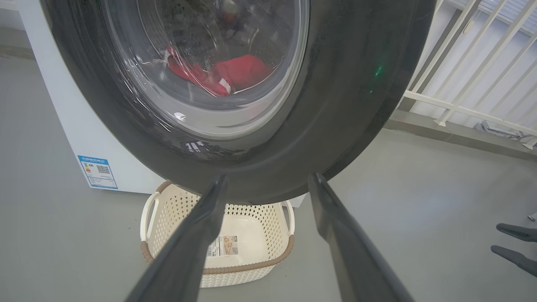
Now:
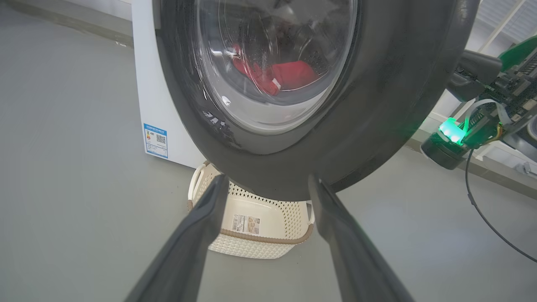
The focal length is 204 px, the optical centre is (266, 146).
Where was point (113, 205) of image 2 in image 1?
[58, 260]
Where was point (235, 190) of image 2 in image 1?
hidden
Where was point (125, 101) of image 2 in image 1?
[59, 129]
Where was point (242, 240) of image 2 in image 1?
[217, 275]
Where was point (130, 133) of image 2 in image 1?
[69, 166]
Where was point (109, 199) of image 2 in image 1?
[51, 254]
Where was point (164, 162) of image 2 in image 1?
[114, 193]
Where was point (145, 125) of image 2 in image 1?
[80, 157]
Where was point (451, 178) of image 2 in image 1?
[419, 147]
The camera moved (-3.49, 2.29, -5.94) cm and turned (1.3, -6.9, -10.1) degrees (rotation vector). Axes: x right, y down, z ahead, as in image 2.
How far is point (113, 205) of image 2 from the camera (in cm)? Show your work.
Same point in image 1: (58, 260)
Lens distortion: too large to triangulate
Estimated depth ≈ 50.5 cm
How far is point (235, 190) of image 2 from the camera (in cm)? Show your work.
Same point in image 1: hidden, so can't triangulate
Estimated depth ≈ 61.6 cm
